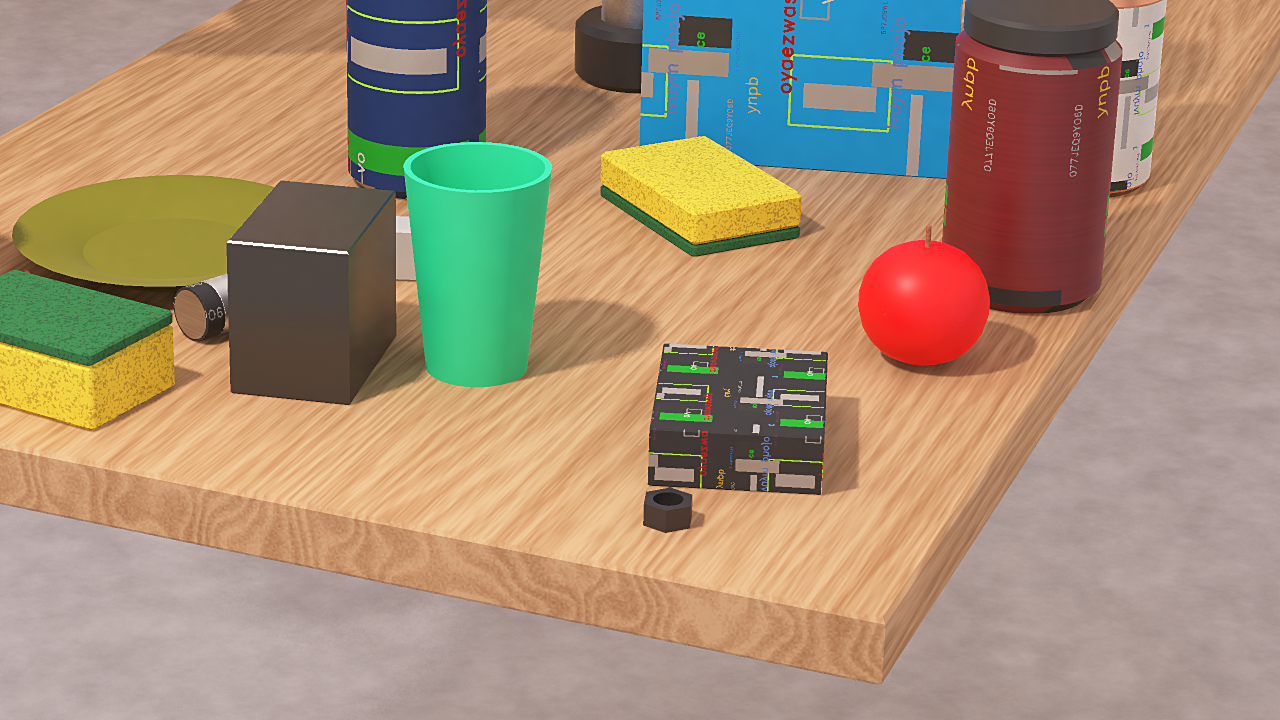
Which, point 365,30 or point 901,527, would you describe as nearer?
point 901,527

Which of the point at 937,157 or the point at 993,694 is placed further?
the point at 993,694

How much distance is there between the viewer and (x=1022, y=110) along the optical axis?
1.46 metres

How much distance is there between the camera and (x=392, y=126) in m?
1.61

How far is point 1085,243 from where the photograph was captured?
1.50m

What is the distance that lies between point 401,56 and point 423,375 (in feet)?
0.78

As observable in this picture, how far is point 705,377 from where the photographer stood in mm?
1362

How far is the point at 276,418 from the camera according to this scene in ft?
4.51

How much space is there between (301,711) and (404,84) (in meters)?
1.13

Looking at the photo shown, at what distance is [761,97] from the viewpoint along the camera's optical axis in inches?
65.95

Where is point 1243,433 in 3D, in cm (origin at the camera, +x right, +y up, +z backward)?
(61.4, -7.5, -320.1)

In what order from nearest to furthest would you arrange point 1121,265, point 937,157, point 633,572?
point 633,572, point 1121,265, point 937,157

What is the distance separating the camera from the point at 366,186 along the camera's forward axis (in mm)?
1634

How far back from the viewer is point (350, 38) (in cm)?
161.2

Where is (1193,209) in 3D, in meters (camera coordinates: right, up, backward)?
(0.668, 0.182, -3.800)

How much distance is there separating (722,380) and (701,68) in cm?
35.4

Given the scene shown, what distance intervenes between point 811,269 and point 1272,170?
2492 mm
